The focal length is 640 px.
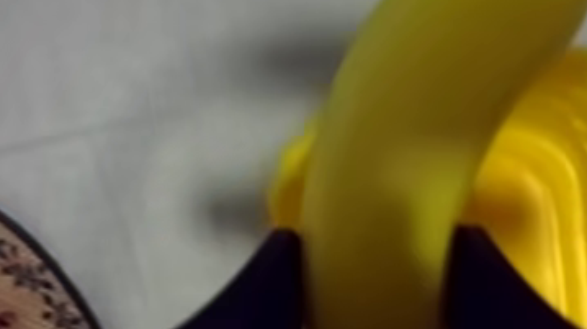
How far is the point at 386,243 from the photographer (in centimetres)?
11.8

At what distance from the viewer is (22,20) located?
37.8 cm

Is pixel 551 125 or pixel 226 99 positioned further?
pixel 226 99

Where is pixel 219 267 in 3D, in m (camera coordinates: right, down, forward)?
(-0.041, 0.057, 0.348)

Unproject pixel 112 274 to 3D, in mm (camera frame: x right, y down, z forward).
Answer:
(-107, 64, 357)

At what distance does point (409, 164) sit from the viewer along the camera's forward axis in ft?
0.371

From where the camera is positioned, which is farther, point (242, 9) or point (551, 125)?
point (242, 9)

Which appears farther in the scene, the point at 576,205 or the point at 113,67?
the point at 113,67

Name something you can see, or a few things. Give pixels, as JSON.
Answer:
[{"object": "banana", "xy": [440, 133]}]

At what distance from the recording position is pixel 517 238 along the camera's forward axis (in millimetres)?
325

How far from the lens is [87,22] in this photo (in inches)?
14.63

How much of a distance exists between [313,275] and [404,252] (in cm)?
1.9

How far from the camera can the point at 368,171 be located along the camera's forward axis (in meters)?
0.115

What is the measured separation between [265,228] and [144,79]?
0.366ft

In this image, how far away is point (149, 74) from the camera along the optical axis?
1.191 ft

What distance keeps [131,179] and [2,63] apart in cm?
12.2

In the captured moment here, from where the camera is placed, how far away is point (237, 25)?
358 mm

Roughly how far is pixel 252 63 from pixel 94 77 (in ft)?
0.324
